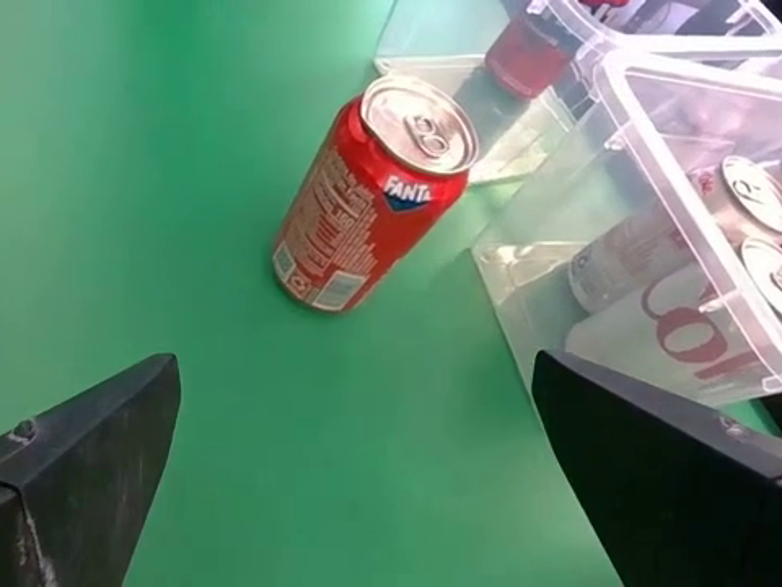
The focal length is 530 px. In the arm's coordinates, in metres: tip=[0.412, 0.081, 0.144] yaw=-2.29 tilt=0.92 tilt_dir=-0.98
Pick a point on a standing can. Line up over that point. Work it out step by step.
Standing can: pixel (372, 194)
Going straight down, the gripper lands at: (230, 499)
Error right in the picture ≈ 0.032 m
Error up in the picture ≈ 0.108 m
Picture right, in the arm's axes = (cos(yaw), sin(yaw)) = (cos(-2.29), sin(-2.29)) = (-0.659, -0.752)
Picture up, in the arm's axes = (-sin(yaw), cos(yaw)) = (0.752, -0.659)
Move = error right · picture right + error up · picture up = 0.032 · (-0.659, -0.752) + 0.108 · (0.752, -0.659) = (0.060, -0.095) m
New position = tip + move = (0.412, 0.081) + (0.060, -0.095) = (0.472, -0.014) m
Length of the move = √(0.060² + (-0.095)²) = 0.112 m
Lined up already (within 0.02 m)? 0.112 ≥ 0.02, so no
